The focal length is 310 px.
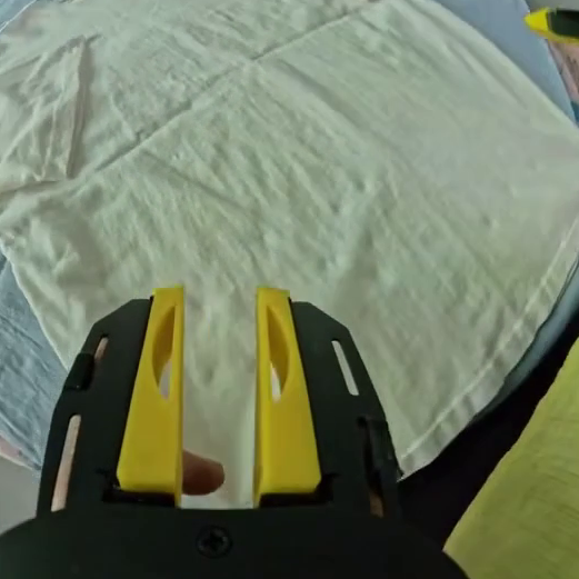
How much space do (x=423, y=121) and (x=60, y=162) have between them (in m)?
0.395

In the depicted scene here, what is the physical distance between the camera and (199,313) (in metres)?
0.249

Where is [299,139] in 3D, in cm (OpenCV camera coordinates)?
(1.5, -14.4, 28.8)

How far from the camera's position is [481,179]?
30.5 cm

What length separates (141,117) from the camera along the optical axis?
10.90 inches

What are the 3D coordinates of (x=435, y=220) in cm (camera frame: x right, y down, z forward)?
(14.2, -6.5, 28.8)

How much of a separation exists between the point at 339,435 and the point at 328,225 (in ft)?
0.730

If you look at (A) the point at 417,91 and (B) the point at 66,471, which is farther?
(A) the point at 417,91

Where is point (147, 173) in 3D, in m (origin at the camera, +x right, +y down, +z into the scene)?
(-0.131, -0.113, 0.266)

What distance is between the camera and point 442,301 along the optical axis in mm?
275

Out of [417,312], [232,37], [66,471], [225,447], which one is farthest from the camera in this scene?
[232,37]

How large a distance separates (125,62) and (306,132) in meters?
0.245

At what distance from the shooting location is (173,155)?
27.2cm

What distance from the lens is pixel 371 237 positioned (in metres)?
0.278

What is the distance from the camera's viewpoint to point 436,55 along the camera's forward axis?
0.333m

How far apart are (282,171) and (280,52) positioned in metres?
0.168

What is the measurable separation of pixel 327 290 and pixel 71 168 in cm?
28.3

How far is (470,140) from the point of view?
1.024ft

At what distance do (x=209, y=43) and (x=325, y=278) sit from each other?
1.020 feet

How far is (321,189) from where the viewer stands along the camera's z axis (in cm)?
28.0

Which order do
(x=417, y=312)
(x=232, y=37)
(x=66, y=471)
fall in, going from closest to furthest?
1. (x=66, y=471)
2. (x=417, y=312)
3. (x=232, y=37)

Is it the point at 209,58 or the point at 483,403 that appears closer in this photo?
the point at 483,403

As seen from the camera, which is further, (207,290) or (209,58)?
(209,58)
